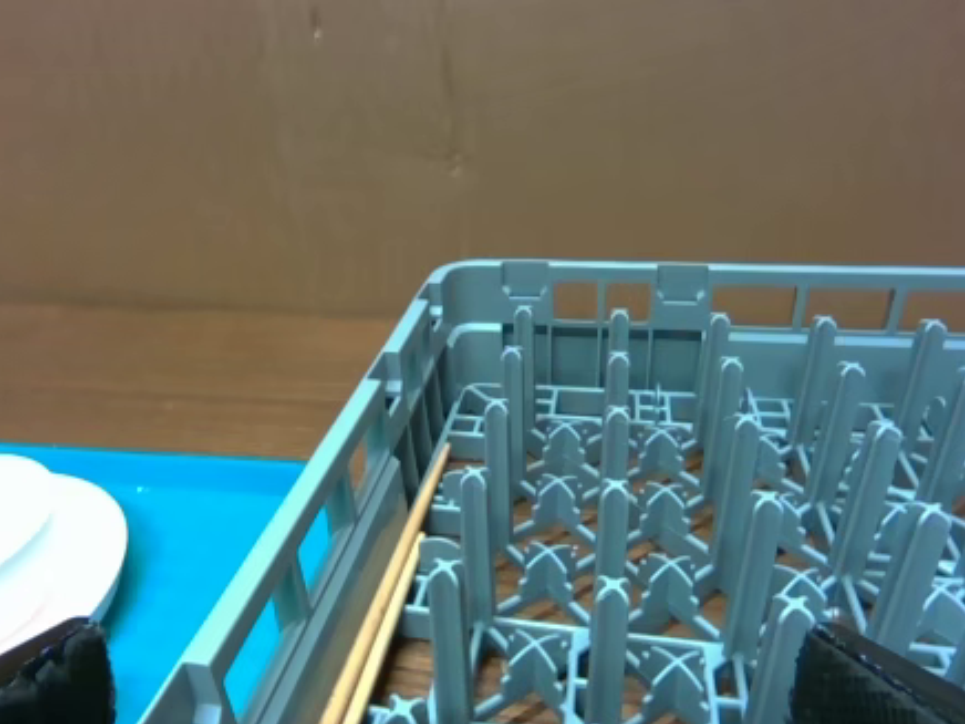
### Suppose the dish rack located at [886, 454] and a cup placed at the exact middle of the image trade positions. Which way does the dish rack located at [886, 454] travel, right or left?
left

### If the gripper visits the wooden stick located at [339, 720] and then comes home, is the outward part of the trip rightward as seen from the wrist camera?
no

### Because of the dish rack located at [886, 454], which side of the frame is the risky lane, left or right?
right

